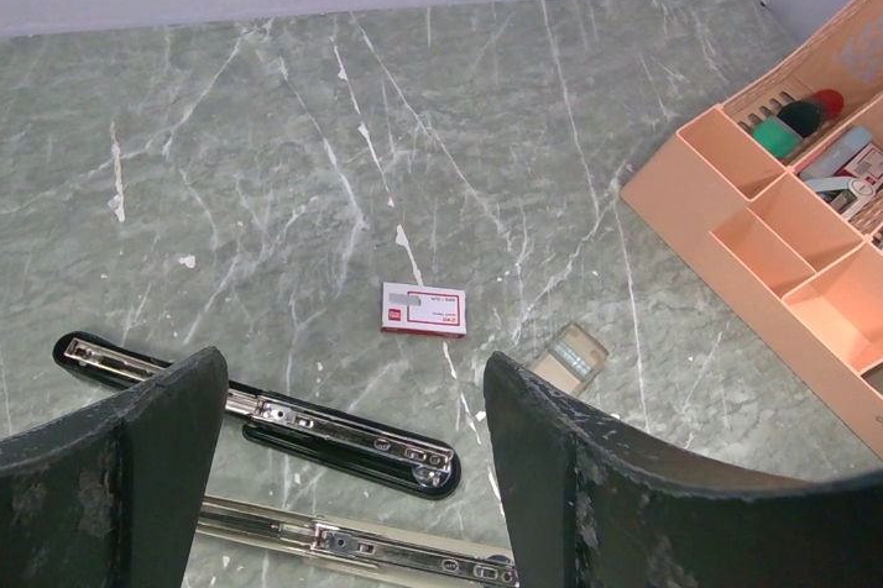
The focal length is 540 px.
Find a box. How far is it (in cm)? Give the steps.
Pixel: (422, 309)
Endpoints: (382, 306), (465, 313)
Apparent span = sqrt((465 - 382)^2 + (313 - 306)^2) = 83 px
True span: about 6.7 cm
Depth = focal length * true span / apparent span = 540 * 6.7 / 83 = 43.6 cm
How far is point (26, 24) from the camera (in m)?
0.491
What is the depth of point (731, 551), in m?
0.051
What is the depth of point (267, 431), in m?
0.366
